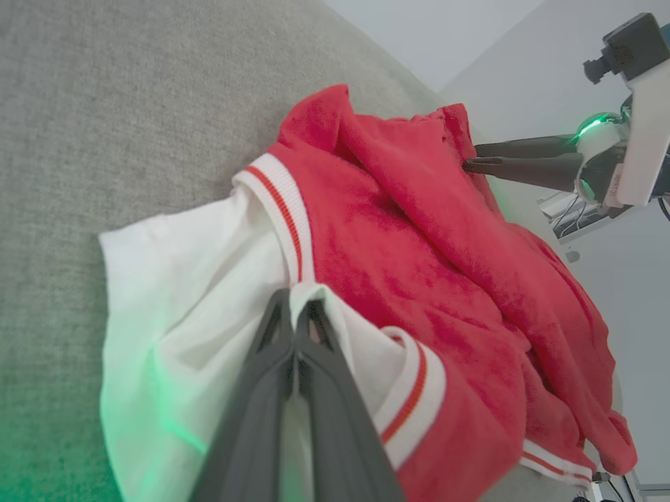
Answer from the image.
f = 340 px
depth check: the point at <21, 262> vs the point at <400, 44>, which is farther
That's the point at <400, 44>.
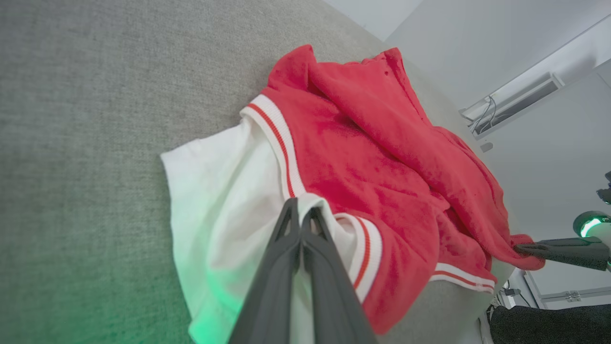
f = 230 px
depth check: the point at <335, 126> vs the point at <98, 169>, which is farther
That's the point at <335, 126>.
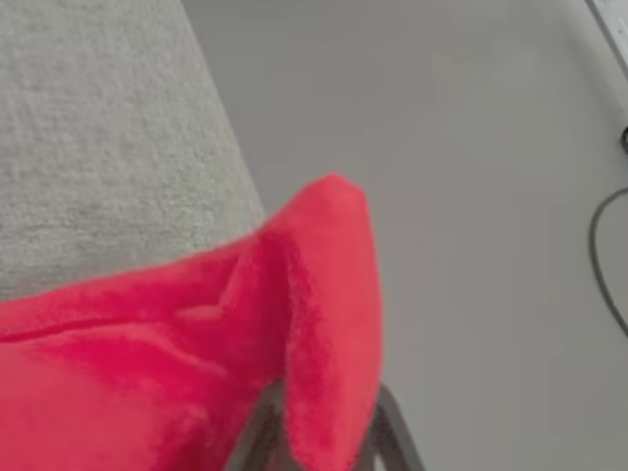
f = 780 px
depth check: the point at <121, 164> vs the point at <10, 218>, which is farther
That's the point at <121, 164>.
